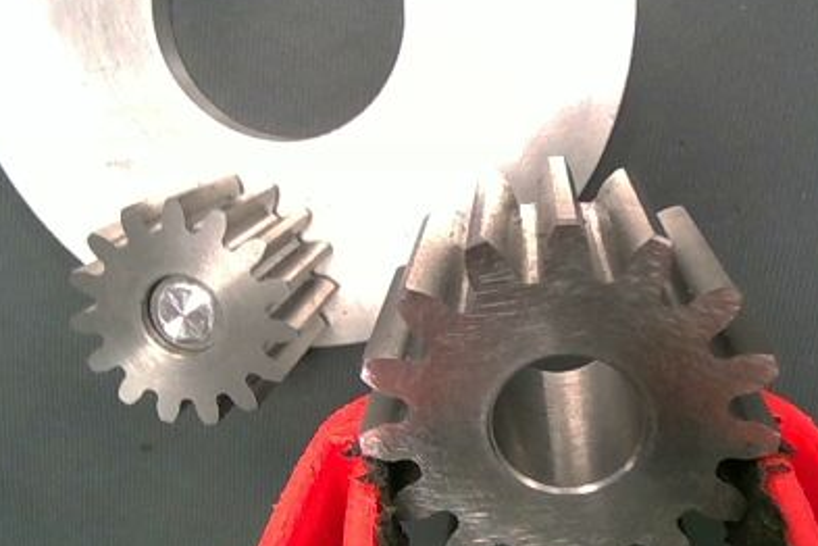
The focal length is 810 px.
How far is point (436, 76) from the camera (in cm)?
15.1
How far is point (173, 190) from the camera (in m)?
0.16
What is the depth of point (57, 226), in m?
0.16
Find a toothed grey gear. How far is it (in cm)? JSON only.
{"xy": [571, 376], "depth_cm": 9.7}
